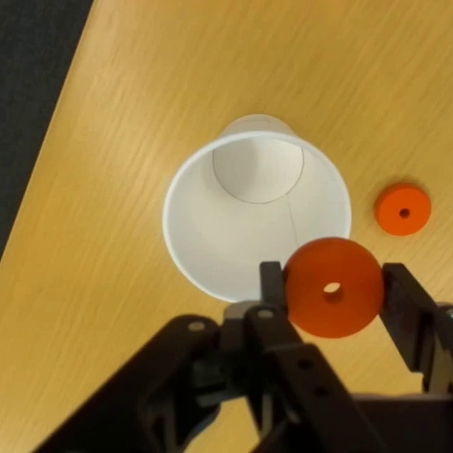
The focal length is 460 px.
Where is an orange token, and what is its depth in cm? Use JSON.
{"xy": [333, 271], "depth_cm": 15.5}
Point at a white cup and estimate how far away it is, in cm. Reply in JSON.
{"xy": [257, 194], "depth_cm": 31.9}
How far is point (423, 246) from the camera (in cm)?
33.5
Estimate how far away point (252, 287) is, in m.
0.246
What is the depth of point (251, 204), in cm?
32.2
